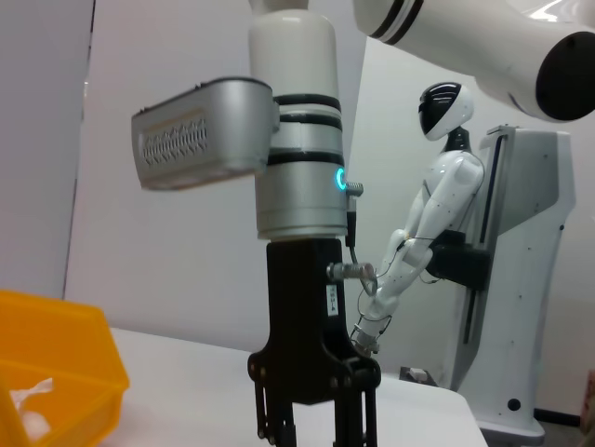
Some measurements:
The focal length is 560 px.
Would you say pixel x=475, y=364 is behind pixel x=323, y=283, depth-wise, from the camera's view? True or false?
true

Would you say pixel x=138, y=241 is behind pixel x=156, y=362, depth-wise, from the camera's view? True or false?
true

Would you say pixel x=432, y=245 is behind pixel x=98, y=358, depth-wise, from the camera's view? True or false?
true

